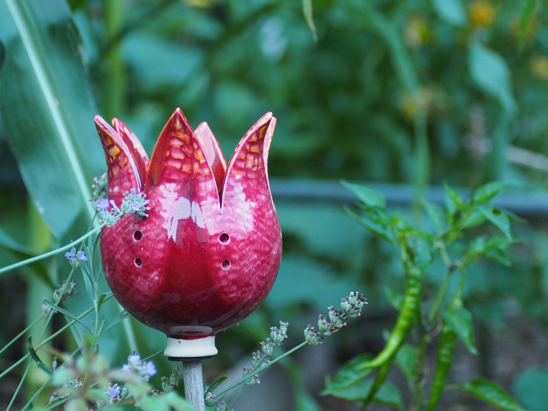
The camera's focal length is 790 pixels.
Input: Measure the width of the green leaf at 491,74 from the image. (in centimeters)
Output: About 3.2 centimeters.
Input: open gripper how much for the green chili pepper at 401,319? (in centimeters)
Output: About 1.0 centimeters.
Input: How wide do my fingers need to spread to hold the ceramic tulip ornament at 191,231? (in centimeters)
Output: About 8.9 centimeters.
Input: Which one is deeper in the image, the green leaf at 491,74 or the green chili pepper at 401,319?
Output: The green leaf.
